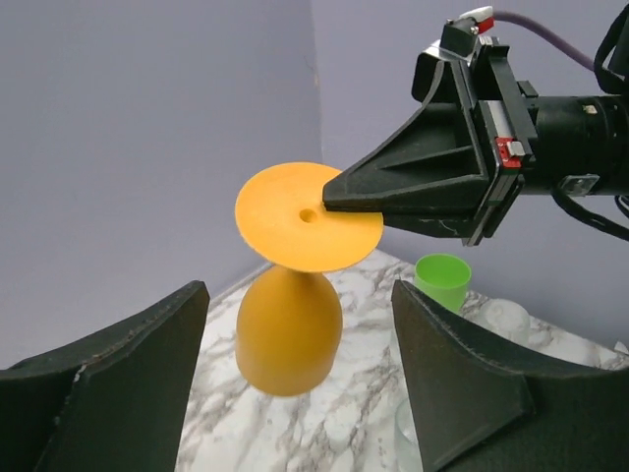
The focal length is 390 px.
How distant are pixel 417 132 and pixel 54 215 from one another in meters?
0.54

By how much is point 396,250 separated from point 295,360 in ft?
2.34

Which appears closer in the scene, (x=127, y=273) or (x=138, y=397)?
(x=138, y=397)

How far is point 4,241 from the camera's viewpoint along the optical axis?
1.677 ft

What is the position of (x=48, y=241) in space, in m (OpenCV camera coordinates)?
(-0.390, 0.001, 0.551)

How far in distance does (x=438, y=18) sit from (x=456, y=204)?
1.829 ft

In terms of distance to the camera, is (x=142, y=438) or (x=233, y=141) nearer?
(x=142, y=438)

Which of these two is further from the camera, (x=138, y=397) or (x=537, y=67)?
(x=537, y=67)

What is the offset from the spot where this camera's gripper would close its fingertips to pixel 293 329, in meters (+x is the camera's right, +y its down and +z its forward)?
(-0.008, 0.034, 0.079)

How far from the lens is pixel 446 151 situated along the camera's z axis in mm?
200

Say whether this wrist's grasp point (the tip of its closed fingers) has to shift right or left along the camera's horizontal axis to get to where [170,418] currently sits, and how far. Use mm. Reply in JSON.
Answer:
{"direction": "left", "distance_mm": 37}

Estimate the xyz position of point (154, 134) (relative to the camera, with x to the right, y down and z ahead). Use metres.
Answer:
(-0.262, -0.171, 0.615)

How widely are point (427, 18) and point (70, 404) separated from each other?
0.72 m

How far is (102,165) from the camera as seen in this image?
57.1 cm

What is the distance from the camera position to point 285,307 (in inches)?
9.06

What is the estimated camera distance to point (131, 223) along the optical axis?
0.64 meters

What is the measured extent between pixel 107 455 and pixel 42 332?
0.65m

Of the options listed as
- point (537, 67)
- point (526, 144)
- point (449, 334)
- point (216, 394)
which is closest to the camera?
point (449, 334)

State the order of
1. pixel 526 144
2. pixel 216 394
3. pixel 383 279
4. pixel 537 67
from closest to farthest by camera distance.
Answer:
1. pixel 526 144
2. pixel 537 67
3. pixel 216 394
4. pixel 383 279

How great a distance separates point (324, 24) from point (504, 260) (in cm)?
58.6

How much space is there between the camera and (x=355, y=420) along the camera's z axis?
575mm

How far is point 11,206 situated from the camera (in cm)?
50.3

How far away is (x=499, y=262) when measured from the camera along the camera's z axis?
757 millimetres

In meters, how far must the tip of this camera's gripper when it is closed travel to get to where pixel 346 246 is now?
0.04

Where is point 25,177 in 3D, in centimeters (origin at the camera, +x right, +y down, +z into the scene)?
(-38.7, -8.4, 50.3)

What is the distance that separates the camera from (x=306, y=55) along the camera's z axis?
797 mm

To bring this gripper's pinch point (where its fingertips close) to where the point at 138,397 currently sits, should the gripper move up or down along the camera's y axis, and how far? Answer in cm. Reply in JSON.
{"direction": "down", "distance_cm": 1.9}
